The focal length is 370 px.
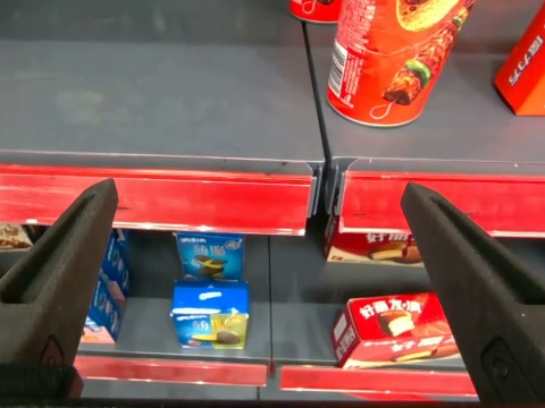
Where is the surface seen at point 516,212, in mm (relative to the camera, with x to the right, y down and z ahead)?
(148, 5, 241)

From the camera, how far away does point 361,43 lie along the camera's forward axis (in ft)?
0.710

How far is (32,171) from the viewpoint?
21.1 cm

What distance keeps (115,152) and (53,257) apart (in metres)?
0.151

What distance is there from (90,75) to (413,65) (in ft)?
0.744

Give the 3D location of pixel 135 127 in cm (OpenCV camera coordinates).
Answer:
(-9.0, -5.1, 23.6)

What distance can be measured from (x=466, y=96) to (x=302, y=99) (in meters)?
0.116

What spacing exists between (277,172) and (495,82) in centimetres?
18.0

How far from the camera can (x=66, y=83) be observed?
26.3 centimetres

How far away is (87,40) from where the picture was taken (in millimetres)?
303

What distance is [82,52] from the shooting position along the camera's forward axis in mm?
290

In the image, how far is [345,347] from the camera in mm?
518

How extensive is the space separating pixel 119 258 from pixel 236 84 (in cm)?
38.6

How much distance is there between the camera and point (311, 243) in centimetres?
67.4

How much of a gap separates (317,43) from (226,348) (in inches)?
16.76

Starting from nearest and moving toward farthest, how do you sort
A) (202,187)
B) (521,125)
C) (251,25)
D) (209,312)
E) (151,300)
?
(202,187)
(521,125)
(251,25)
(209,312)
(151,300)

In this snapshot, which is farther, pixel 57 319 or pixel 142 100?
pixel 142 100

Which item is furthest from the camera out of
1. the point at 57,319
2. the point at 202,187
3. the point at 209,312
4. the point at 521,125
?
the point at 209,312

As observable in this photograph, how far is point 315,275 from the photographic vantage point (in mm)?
637

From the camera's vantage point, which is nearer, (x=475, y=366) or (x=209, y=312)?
(x=475, y=366)

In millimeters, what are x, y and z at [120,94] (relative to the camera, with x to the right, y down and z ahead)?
(-110, -79, 258)

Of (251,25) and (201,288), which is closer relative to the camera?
(251,25)

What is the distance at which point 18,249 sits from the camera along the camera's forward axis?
610 mm
